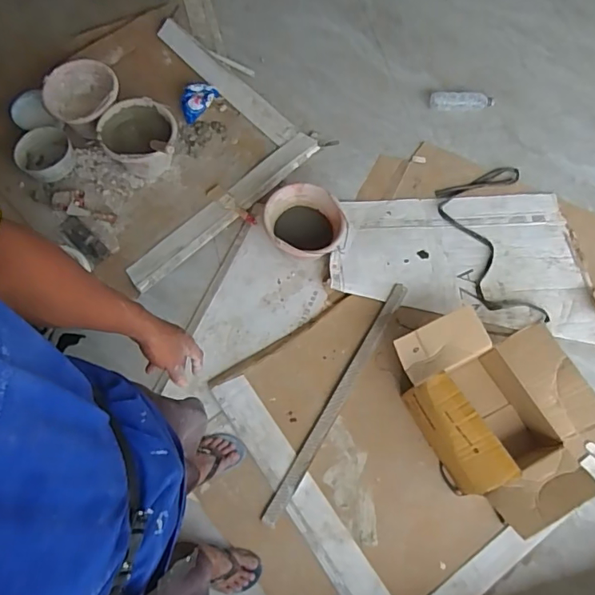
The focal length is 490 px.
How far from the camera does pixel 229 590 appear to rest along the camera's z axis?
1.22 meters

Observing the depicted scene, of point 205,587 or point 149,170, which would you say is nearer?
point 205,587

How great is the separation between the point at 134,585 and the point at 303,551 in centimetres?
93.4

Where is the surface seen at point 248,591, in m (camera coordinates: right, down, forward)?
(-0.126, 0.752, 1.243)

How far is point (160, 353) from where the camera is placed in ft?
2.14

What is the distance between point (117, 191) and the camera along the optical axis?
1.69 m

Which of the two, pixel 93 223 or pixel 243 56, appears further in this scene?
pixel 243 56

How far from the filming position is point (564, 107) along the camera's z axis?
73.64 inches

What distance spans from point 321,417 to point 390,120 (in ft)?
3.70

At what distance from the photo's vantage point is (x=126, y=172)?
1703 mm

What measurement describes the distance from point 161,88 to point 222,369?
3.743 ft

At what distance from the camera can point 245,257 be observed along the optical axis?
159.8 cm

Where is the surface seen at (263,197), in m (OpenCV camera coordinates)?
(-0.115, -0.341, 1.649)

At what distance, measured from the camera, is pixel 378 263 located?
1.58 metres

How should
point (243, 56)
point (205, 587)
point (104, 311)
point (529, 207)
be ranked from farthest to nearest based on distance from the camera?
point (243, 56)
point (529, 207)
point (205, 587)
point (104, 311)

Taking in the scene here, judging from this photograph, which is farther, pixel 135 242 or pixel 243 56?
pixel 243 56

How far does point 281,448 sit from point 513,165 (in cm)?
128.6

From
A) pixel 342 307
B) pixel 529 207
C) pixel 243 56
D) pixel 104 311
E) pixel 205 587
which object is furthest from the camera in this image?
pixel 243 56

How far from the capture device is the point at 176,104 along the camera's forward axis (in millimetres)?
1853

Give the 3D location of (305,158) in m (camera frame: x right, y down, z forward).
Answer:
(0.027, -0.494, 1.731)

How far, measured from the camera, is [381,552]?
128.5 centimetres

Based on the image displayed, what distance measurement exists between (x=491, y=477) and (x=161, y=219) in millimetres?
1261

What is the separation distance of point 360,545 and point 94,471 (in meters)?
1.09
